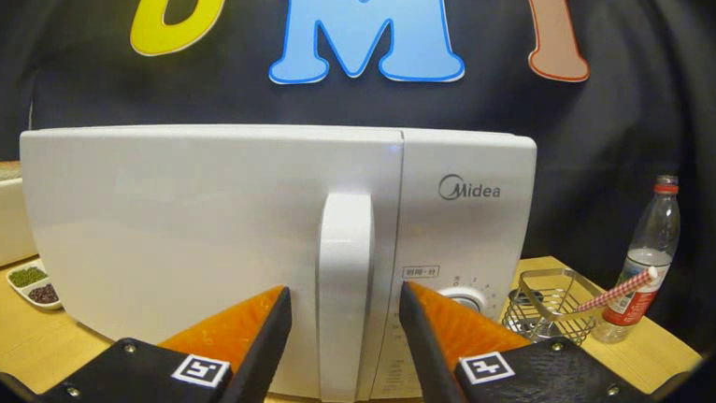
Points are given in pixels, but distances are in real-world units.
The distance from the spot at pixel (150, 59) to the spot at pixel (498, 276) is 72.4 cm.
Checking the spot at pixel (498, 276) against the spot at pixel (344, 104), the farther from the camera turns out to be the spot at pixel (344, 104).
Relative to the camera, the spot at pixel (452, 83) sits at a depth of 44.3 cm.
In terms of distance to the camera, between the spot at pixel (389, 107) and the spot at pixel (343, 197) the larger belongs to the spot at pixel (389, 107).
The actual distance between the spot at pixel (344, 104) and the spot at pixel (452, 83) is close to 18.3 cm.
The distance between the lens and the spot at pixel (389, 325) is 16.0 cm.
